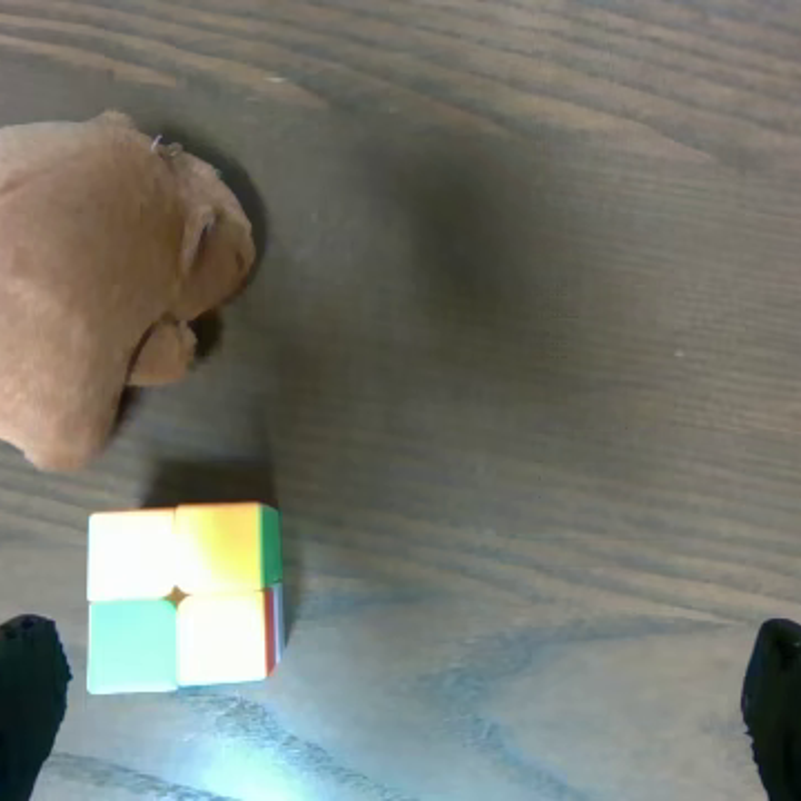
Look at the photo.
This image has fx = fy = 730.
If I exchange the positions of the small coloured puzzle cube at pixel column 183, row 564 and the brown plush toy, which way does the small coloured puzzle cube at pixel column 183, row 564 travel in this photo, left or right?
Answer: left
Which direction, left or right, is a sideways-moving arm going if it passes over the brown plush toy before the small coloured puzzle cube at pixel column 183, row 564?
Answer: right
Reading the image line by line, starting at the top like a page of text, which of the brown plush toy or the small coloured puzzle cube at pixel column 183, row 564 comes earlier?
Answer: the brown plush toy
Suppose the image is rotated 180 degrees. Which of the small coloured puzzle cube at pixel column 183, row 564 or the brown plush toy would end up nearer the top edge?
Answer: the small coloured puzzle cube
